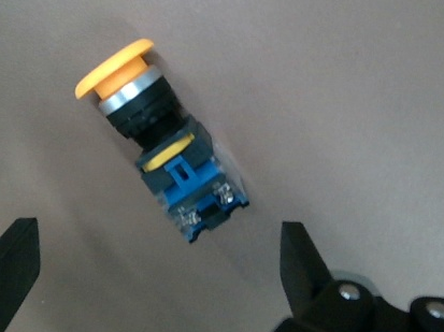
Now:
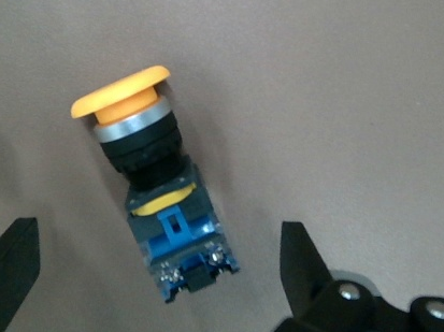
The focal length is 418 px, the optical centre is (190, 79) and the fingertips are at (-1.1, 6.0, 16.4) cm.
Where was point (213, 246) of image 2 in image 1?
[220, 186]
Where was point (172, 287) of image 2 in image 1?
[195, 229]
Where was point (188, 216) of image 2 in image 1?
[193, 163]
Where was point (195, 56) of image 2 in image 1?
[179, 25]
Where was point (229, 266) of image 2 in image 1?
[240, 202]
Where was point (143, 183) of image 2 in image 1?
[149, 142]
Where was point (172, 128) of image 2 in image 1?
[165, 90]
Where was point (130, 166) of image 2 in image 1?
[133, 129]
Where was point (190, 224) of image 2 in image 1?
[196, 169]
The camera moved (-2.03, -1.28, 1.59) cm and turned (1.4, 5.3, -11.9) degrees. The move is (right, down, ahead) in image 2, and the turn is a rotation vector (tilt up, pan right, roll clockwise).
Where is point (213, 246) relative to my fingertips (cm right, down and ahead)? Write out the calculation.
Match in image 1: (220, 186)
Lens distortion: small
Without the rotation = (220, 186) rotated by (-1.4, -5.3, 11.9) degrees = (158, 197)
Shift in x = 158 - 213 = -55 px
Pixels from centre = 158 - 190 = -32 px
Depth = (focal length × move right - pixels from centre × move ahead) / shift = (418 × (-2.03) - (-32) × 1.59) / (-55) = (-848.54 - (-50.88)) / (-55) = -797.66 / (-55) = 14.5 cm
Right of the camera = (x - centre x) × depth / focal length = (213 - 190) × 14.5 / 418 = 0.8 cm
Down from the camera = (y - centre y) × depth / focal length = (246 - 79) × 14.5 / 418 = 5.8 cm
Offset = (right, down, depth) - fingertips = (0.8, 5.8, 14.5) - (-1.1, 6.0, 16.4) = (1.9, -0.2, -1.9) cm
Would closing now pinch that exact spot? yes
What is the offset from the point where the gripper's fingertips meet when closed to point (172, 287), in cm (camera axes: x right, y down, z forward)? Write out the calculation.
Match in image 1: (195, 229)
Lens distortion: small
Without the rotation = (195, 229) rotated by (-1.4, -5.3, 11.9) degrees = (124, 235)
Shift in y = 235 - 287 = -52 px
Pixels from centre = 235 - 79 = 156 px
Depth = (focal length × move down - pixels from centre × move ahead) / shift = (418 × (-1.28) - 156 × 1.59) / (-52) = (-535.04 - 248.04) / (-52) = -783.08 / (-52) = 15.1 cm
Right of the camera = (x - centre x) × depth / focal length = (172 - 190) × 15.1 / 418 = -0.7 cm
Down from the camera = (y - centre y) × depth / focal length = (287 - 79) × 15.1 / 418 = 7.5 cm
Offset = (right, down, depth) - fingertips = (-0.7, 7.5, 15.1) - (-1.1, 6.0, 16.4) = (0.4, 1.5, -1.3) cm
Would closing now pinch that exact spot? maybe
